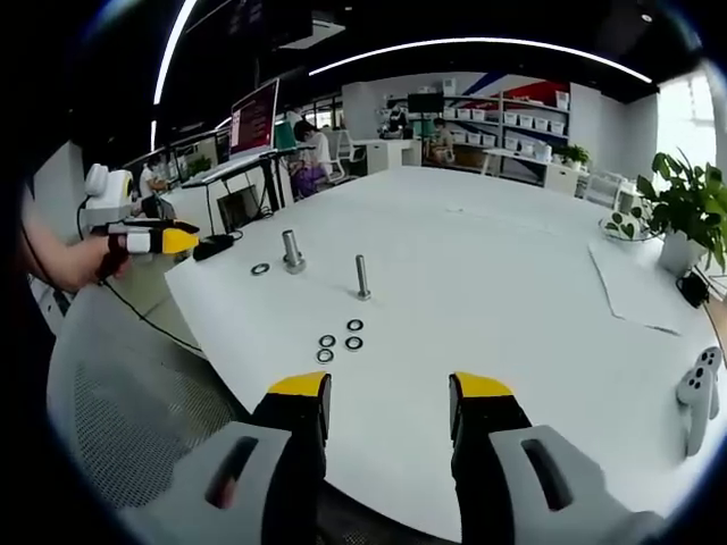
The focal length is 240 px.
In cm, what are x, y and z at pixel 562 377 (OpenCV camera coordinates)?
(18.9, 11.1, 17.9)

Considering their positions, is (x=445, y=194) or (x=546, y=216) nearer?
(x=546, y=216)

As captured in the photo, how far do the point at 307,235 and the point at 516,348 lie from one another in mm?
437

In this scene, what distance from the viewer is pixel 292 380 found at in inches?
3.69

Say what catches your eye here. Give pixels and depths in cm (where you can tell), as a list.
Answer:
- thin stud (364, 276): 29.6 cm
- small washers (354, 343): 24.9 cm
- thick stud (293, 250): 35.7 cm
- white controller (695, 392)
- mesh chair (125, 420)

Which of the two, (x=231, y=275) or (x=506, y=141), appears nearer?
(x=231, y=275)

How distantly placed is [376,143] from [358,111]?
106.79 inches

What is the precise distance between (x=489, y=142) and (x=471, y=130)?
477mm

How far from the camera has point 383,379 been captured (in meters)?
0.210

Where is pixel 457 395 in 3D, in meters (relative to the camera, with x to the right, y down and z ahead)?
(0.031, 0.051, 0.086)

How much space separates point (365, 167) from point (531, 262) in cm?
376.1

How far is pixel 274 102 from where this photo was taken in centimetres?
54.2

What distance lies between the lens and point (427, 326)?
26.5 centimetres

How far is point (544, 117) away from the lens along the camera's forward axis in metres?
3.219

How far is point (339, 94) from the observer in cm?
491.7

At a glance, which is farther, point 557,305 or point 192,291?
point 192,291

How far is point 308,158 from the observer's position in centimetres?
236.2

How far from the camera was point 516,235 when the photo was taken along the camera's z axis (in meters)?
0.449
